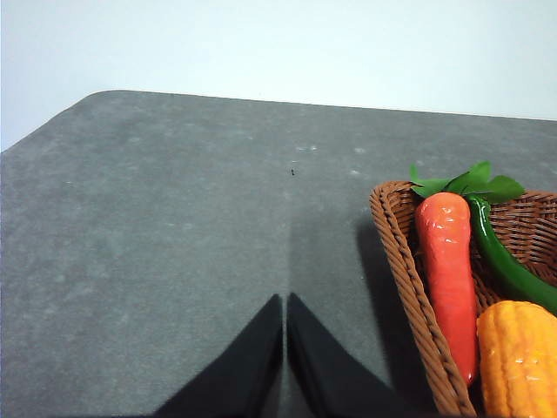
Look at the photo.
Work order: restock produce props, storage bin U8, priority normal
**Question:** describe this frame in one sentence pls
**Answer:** A speckled dark grey surface with a basket of vegetables at the right, including a red carrot-like piece, a green pepper-like pod and a yellow-orange corn-like piece.

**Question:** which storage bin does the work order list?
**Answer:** The work order lists storage bin U8.

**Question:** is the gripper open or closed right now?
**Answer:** I can't tell, since only a dark blur shows at the bottom edge and no distinct jaws are visible.

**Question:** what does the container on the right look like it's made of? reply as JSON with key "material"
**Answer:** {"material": "woven wicker"}

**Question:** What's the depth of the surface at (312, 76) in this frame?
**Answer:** 703 mm

